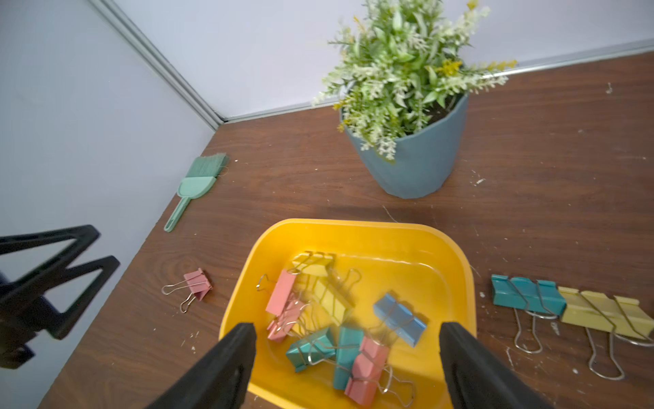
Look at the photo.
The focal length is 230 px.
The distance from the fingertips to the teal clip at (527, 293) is 8 in.
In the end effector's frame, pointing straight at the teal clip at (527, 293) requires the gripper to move down.
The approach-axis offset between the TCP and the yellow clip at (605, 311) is 3 in.
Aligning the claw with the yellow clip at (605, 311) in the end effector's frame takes 9 in right and 3 in down.
